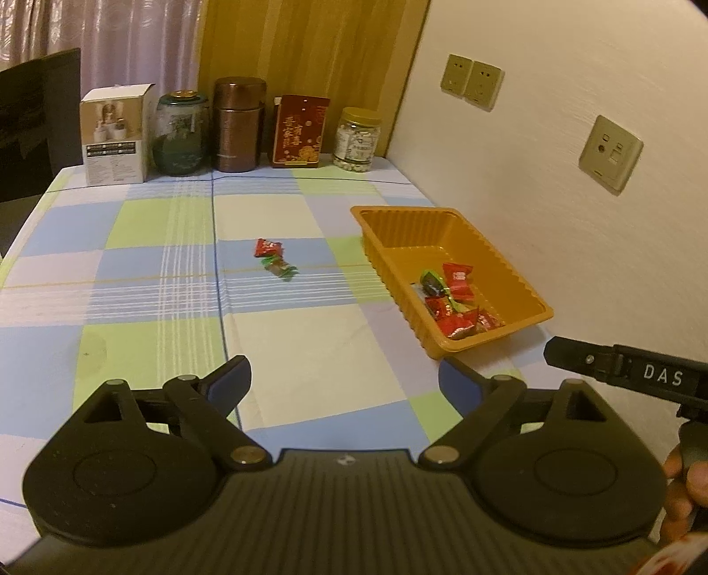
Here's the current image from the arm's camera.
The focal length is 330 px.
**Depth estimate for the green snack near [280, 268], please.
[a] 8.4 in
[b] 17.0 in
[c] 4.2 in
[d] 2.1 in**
b

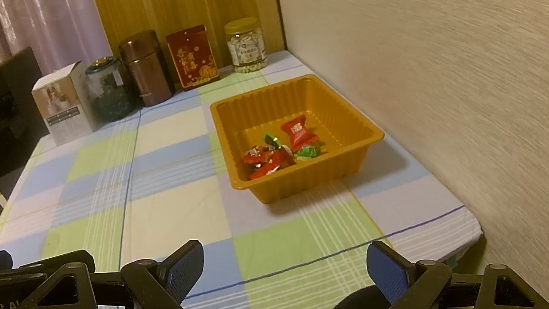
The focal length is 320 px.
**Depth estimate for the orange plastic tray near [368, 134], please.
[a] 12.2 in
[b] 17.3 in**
b

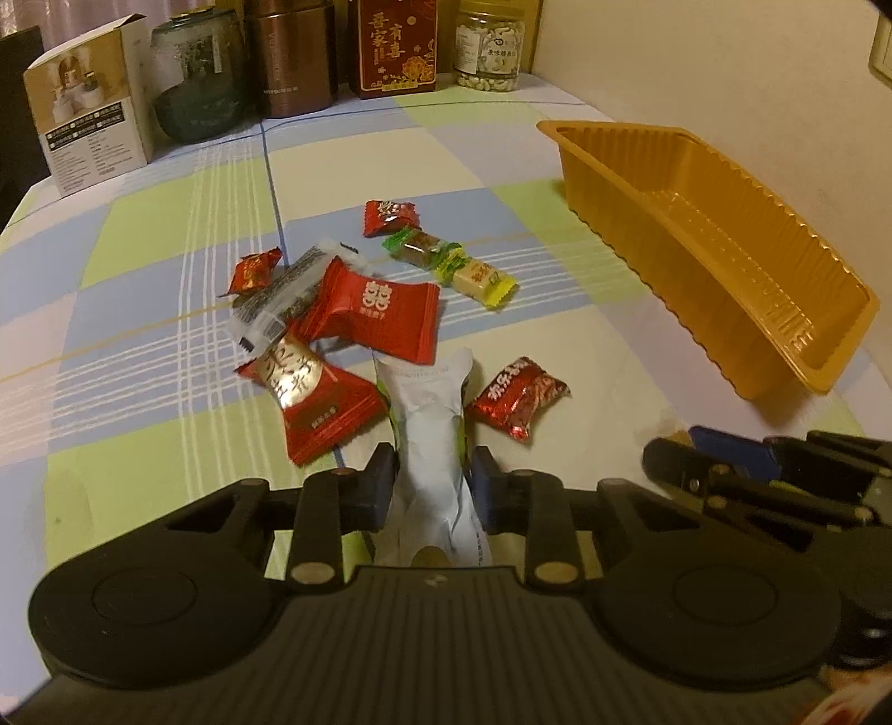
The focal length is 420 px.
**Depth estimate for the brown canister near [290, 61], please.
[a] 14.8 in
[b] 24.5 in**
a

